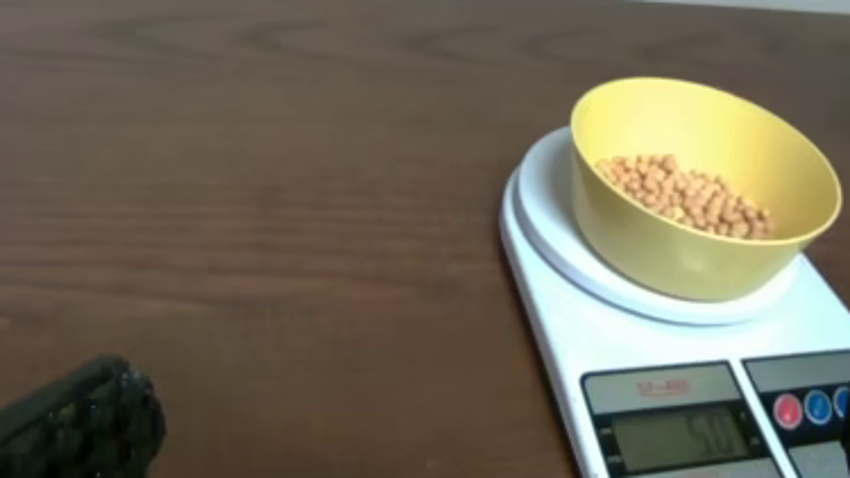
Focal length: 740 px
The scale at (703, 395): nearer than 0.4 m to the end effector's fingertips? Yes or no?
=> yes
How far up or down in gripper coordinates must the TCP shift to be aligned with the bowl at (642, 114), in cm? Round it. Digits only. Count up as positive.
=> -8
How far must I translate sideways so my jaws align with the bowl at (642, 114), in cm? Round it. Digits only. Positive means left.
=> -7
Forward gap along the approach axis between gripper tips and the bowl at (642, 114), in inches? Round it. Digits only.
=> 11
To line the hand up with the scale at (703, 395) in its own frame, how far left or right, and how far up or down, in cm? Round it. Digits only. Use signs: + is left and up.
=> (-8, -15)
